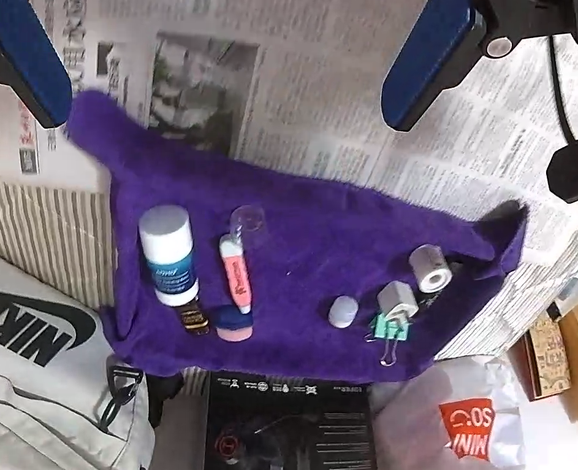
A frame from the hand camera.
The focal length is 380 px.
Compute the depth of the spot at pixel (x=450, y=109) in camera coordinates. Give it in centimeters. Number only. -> 23.8
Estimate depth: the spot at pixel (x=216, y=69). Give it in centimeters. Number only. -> 20.8
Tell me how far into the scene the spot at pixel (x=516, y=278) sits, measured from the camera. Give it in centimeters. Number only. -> 38.1
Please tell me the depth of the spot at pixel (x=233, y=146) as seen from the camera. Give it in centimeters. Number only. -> 24.5
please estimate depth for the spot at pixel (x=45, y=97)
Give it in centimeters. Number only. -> 8.1
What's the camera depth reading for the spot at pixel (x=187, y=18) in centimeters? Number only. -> 18.4
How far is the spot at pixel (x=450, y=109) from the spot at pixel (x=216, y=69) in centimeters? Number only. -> 16.0
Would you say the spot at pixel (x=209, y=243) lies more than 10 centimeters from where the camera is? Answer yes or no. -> yes
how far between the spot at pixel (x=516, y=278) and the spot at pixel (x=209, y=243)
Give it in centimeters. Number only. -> 34.5
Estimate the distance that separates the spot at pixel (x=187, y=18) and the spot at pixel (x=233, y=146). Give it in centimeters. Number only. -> 9.1
